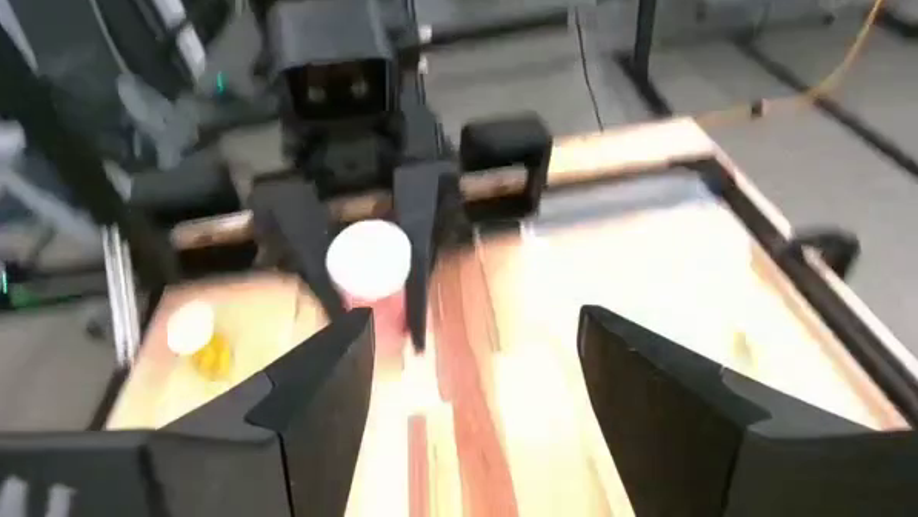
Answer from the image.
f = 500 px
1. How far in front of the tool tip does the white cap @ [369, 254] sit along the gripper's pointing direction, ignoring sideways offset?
About 48 millimeters
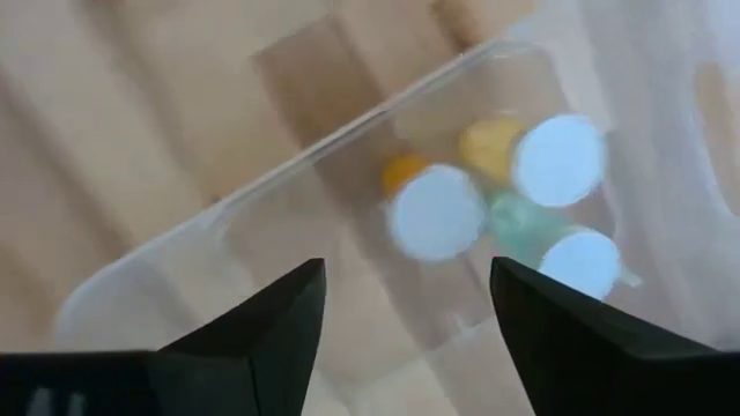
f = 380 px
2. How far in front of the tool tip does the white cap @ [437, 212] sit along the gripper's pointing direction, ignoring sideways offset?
About 5 millimeters
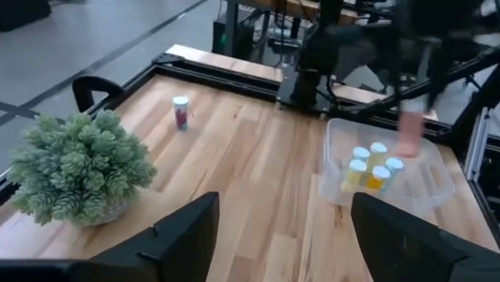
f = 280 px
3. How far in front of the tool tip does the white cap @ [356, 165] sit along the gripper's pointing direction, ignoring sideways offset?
About 313 millimeters
